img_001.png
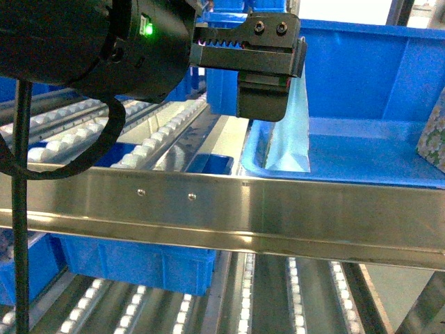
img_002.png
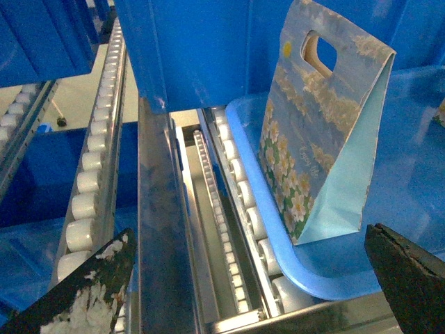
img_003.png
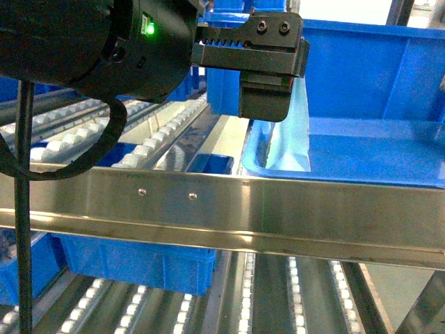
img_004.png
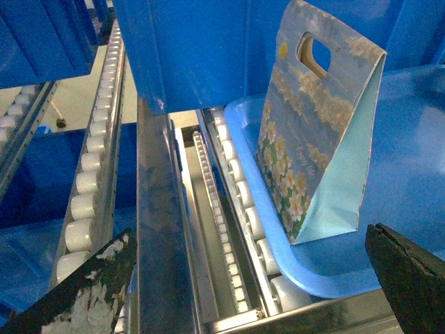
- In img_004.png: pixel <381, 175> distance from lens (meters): 0.291
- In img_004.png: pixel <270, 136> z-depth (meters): 0.261
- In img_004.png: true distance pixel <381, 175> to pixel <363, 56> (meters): 0.187
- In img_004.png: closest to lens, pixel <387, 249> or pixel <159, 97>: pixel <387, 249>
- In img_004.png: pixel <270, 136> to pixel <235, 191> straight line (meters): 0.068
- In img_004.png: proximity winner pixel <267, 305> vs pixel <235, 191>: pixel <267, 305>
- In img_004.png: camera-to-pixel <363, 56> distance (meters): 0.141
